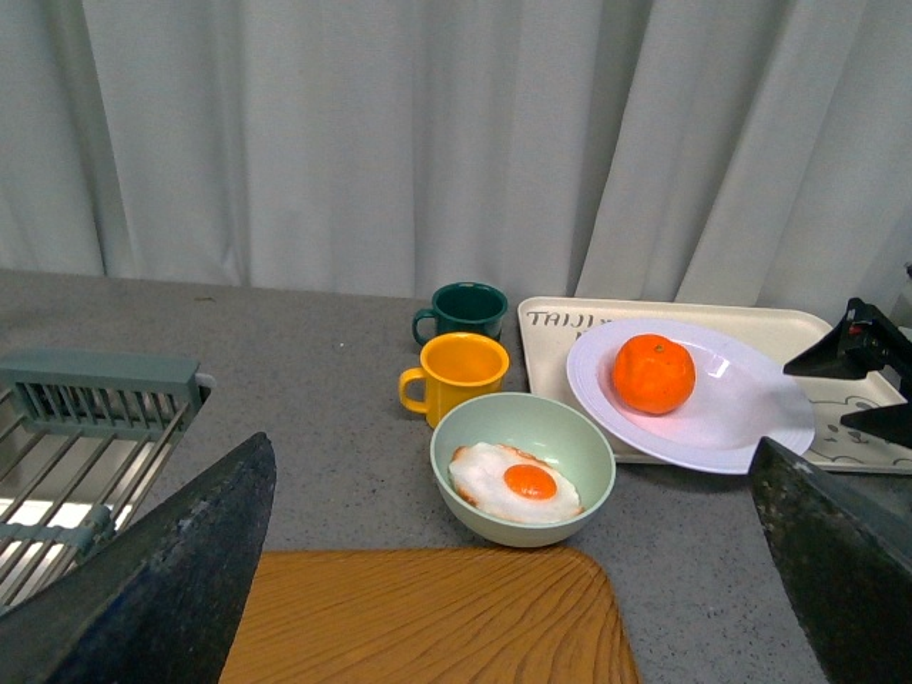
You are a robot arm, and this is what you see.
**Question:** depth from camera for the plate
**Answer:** 56.6cm.

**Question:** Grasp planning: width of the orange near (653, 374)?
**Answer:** Around 7.5cm, I'd say.

